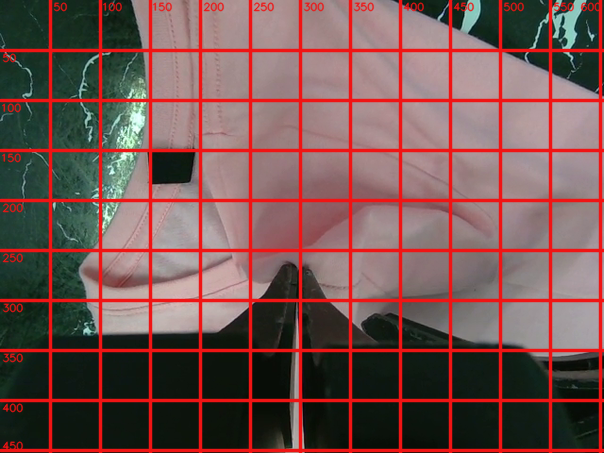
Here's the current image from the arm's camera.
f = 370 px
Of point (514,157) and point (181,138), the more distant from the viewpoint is point (514,157).
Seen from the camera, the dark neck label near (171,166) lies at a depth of 174 millimetres.
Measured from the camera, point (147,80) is 162 millimetres away.
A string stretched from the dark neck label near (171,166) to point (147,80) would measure 39 millimetres.
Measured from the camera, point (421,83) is 182 millimetres away.
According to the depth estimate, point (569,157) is 213 millimetres from the camera.
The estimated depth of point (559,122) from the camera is 204 millimetres.
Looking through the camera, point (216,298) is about 209 millimetres away.
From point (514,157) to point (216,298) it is 187 millimetres.
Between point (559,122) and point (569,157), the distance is 23 millimetres.
